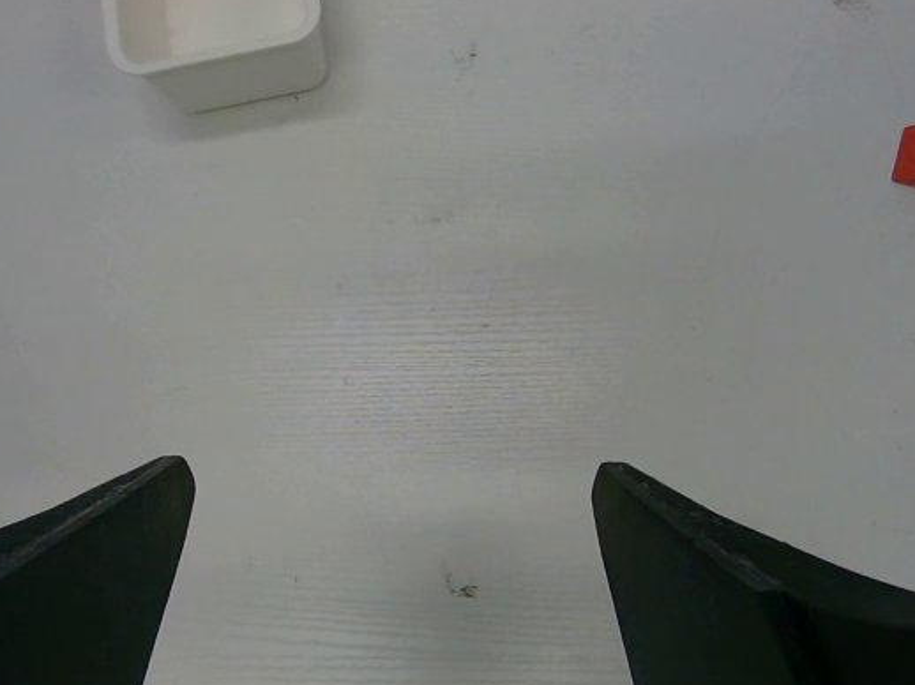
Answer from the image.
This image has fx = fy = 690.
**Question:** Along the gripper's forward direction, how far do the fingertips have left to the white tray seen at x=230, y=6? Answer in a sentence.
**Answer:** The approach depth from the fingertips to the white tray is about 313mm.

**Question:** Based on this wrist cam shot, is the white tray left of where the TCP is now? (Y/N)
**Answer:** Y.

